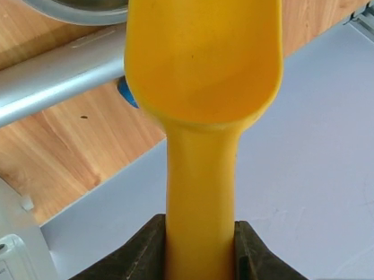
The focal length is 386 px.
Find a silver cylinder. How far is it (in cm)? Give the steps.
Location: (10, 98)
Edge pixels: (4, 69), (23, 117)
Size in the image = √((23 - 4)² + (117 - 69)²) = 52 px
Physical size ≈ 3.2 cm
Depth = focal length × physical size / size in the image = 386 × 3.2 / 52 = 23.8 cm
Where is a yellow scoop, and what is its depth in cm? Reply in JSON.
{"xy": [202, 36], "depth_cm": 13.3}
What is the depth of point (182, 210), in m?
0.120
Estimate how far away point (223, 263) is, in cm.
11.6
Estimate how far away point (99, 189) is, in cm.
50.7
